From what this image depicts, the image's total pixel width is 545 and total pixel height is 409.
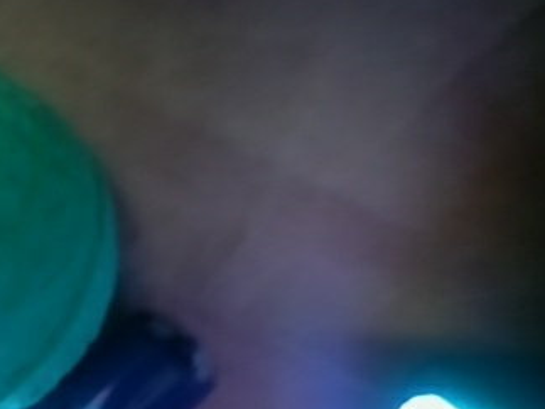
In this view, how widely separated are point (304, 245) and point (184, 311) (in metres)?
0.018

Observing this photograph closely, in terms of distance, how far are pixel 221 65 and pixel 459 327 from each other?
0.045 metres

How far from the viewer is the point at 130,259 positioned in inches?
2.80

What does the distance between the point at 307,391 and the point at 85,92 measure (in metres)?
0.049

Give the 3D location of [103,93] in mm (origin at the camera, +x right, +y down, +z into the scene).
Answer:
(-20, -13, 65)

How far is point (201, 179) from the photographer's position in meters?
0.070

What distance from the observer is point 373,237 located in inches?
2.88

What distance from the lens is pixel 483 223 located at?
0.073 metres

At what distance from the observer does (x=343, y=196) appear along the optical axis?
0.233ft

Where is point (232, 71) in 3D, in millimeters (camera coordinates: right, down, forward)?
(-4, -15, 64)

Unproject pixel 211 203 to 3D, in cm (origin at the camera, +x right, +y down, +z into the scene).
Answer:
(-0.7, 0.0, 7.1)

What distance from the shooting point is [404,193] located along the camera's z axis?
71mm

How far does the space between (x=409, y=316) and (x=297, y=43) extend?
38 mm

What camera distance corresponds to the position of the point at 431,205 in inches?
2.82

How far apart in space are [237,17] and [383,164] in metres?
0.024

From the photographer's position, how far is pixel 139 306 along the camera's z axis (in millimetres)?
72

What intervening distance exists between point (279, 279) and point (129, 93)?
3.0cm

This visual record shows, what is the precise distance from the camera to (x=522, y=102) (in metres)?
0.066
